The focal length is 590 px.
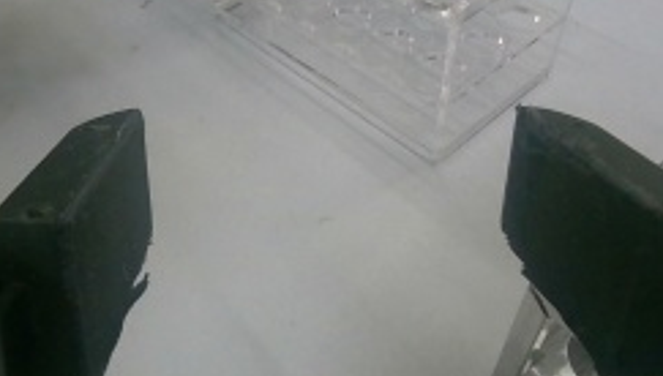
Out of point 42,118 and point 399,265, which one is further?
point 42,118

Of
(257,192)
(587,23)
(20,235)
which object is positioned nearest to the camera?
(20,235)

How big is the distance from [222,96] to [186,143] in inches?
1.25

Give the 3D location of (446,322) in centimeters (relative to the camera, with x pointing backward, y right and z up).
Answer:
(-20.0, 3.7, -4.4)

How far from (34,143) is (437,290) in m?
0.18

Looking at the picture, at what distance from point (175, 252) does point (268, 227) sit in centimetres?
3.6

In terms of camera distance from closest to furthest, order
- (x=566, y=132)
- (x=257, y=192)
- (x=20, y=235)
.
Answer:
(x=20, y=235) < (x=566, y=132) < (x=257, y=192)

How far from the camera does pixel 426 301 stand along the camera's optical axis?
20.5cm

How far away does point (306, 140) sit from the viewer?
0.25m

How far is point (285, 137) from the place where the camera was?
254mm

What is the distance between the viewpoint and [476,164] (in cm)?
24.3

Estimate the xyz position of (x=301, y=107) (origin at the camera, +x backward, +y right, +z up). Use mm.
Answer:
(-266, -14, 36)

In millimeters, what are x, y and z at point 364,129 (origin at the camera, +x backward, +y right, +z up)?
(-257, 14, 25)

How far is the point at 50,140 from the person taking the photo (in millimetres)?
255

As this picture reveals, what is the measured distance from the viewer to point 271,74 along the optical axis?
0.921 feet

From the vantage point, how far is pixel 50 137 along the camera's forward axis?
256mm

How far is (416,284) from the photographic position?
0.21 meters

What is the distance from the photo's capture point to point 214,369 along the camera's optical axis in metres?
0.19

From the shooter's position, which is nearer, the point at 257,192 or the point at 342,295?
the point at 342,295

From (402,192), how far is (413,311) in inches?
2.02

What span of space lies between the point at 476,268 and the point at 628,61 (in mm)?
140

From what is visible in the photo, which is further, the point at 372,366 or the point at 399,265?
the point at 399,265

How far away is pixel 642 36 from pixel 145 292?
256 millimetres
